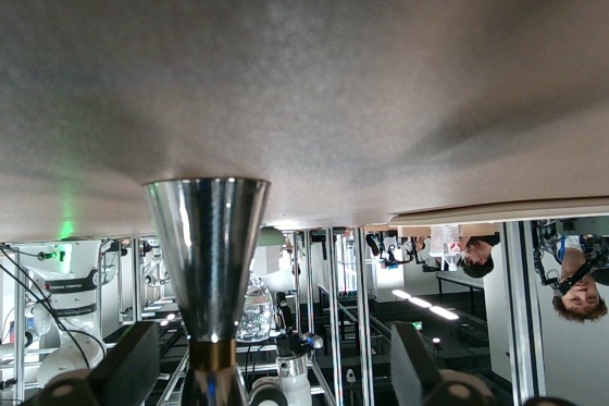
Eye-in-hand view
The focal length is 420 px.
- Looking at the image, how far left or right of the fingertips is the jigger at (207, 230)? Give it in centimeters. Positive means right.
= -1.7
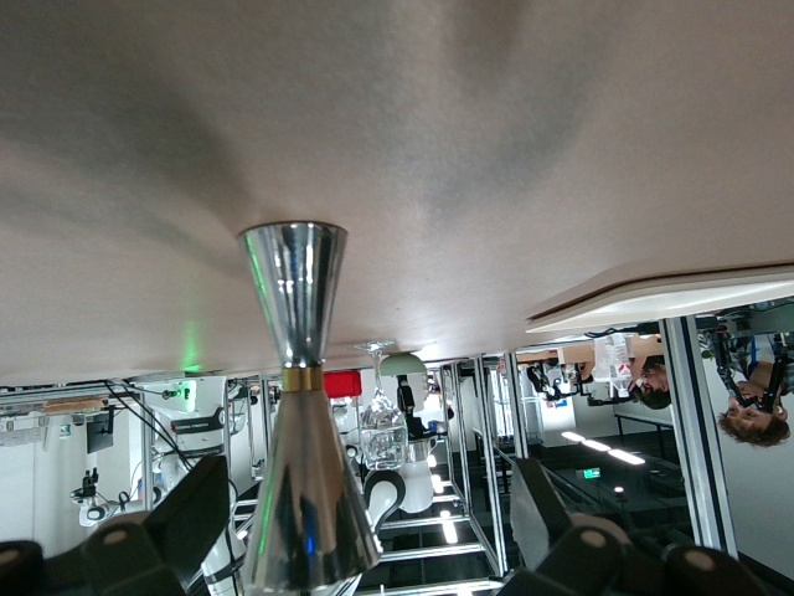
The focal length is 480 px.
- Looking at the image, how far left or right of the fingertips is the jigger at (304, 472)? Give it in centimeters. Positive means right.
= -2.0
